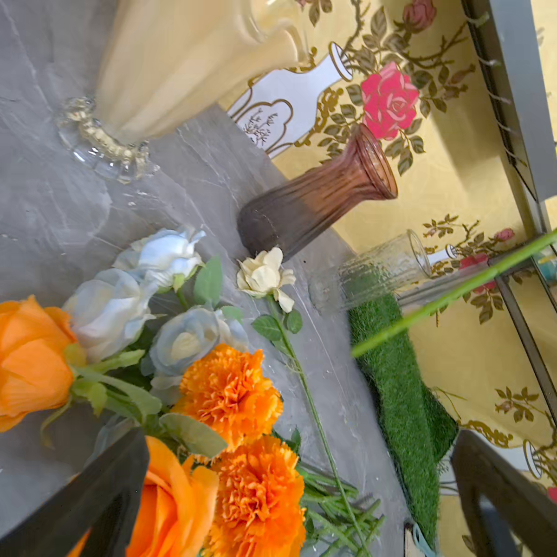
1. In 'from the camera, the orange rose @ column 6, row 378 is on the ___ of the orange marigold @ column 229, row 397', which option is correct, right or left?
Left
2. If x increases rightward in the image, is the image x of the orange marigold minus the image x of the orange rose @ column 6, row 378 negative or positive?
Positive
